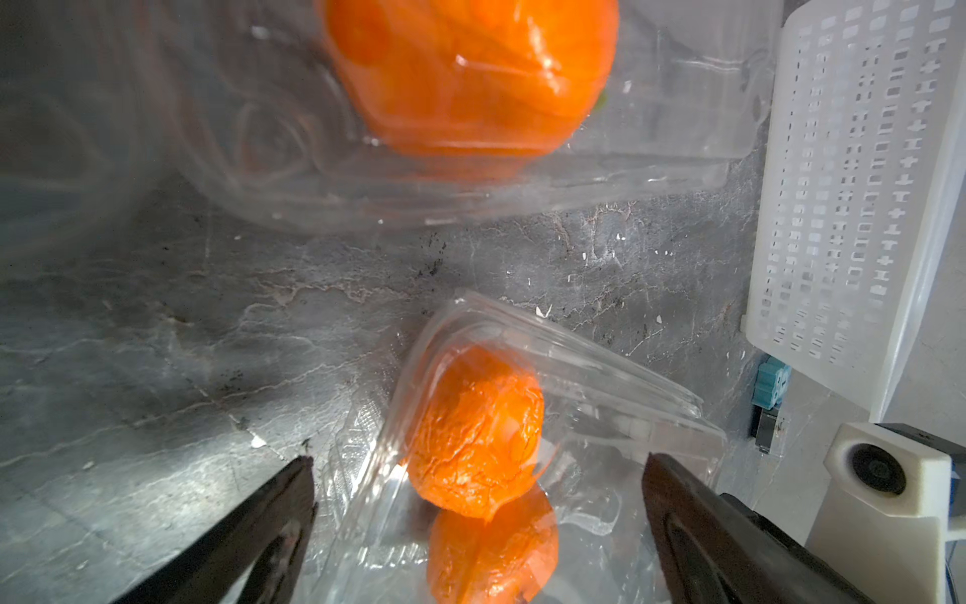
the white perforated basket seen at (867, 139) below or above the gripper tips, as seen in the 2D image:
above
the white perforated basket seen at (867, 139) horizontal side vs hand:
right
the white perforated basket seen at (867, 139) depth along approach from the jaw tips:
0.193 m
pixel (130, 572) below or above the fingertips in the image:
below
